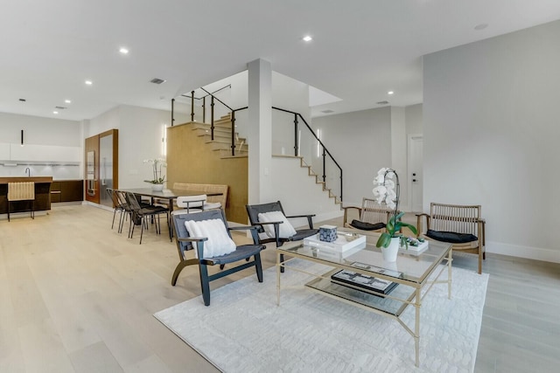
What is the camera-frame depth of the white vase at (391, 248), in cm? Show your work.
Edges: (395, 237), (388, 262)
Physical size across the view ~ 22.0 cm
Apparent size = sqrt((395 - 388)**2 + (262 - 237)**2) = 26 px
Focal length ~ 280 px
Distance from the camera = focal length * physical size / apparent size = 280 * 22.0 / 26 = 236.9 cm
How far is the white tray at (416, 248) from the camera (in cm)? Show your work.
Edges: (401, 249), (428, 243)
Physical size across the view ~ 26.2 cm
Apparent size = sqrt((428 - 401)**2 + (249 - 243)**2) = 28 px
Distance from the camera = focal length * physical size / apparent size = 280 * 26.2 / 28 = 262.0 cm
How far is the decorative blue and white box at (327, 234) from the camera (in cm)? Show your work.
Edges: (318, 233), (337, 233)
Physical size across the view ~ 18.7 cm
Apparent size = 337 - 318 = 19 px
Distance from the camera = focal length * physical size / apparent size = 280 * 18.7 / 19 = 275.6 cm
